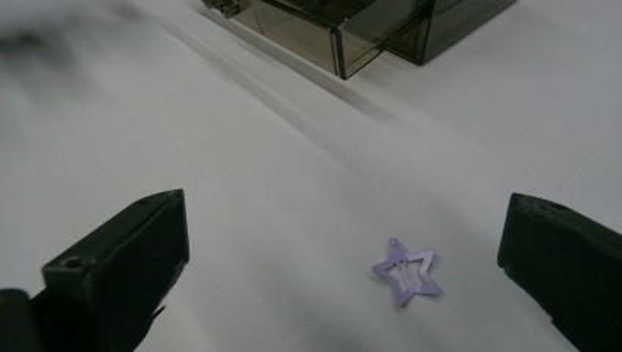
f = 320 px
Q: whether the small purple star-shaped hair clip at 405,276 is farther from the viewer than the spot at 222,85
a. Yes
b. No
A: b. No
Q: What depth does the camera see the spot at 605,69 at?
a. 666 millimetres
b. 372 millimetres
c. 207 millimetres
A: c. 207 millimetres
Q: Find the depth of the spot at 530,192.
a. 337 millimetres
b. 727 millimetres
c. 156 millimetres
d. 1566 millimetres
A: c. 156 millimetres
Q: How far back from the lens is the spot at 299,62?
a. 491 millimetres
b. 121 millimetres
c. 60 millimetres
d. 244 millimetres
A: d. 244 millimetres
